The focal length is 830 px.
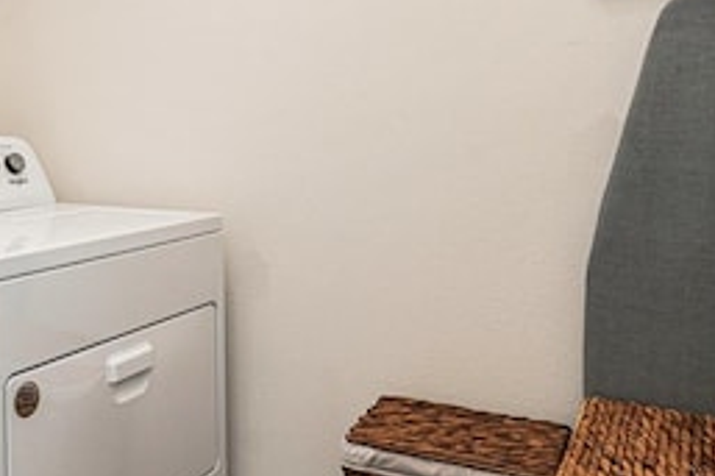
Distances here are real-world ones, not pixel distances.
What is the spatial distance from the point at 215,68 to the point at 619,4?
0.84 metres

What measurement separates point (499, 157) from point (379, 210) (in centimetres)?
27

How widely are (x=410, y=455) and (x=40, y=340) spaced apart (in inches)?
26.2

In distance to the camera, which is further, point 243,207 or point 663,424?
point 243,207

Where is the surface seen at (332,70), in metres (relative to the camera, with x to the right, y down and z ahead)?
(-0.06, -0.37, 1.82)

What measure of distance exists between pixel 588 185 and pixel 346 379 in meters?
0.64

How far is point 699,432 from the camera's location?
4.94ft

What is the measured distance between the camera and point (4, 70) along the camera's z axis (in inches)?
84.7

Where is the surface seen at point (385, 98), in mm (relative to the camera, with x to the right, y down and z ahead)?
(51, -296, 1791)

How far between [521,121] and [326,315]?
584 millimetres

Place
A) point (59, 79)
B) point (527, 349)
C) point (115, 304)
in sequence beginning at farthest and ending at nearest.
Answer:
point (59, 79) → point (527, 349) → point (115, 304)

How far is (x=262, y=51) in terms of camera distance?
6.13 feet

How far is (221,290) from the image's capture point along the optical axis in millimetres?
1882

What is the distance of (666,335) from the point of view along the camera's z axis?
5.23 ft

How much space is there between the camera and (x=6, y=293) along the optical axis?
4.00 ft

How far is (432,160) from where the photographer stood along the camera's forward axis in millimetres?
1777

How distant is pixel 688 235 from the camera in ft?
5.14

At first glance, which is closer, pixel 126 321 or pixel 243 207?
pixel 126 321

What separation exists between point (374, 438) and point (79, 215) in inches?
30.7

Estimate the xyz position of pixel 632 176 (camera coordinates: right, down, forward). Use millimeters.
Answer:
(449, -116, 1579)

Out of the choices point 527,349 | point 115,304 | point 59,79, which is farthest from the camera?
point 59,79

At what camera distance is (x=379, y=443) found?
5.17 ft
